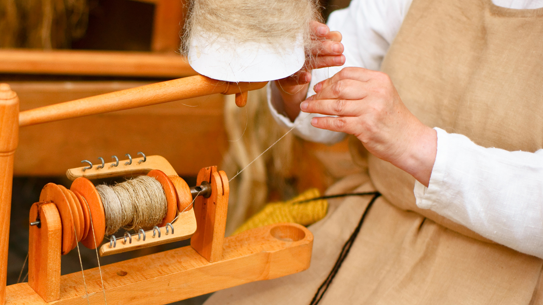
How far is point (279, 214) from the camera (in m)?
1.310
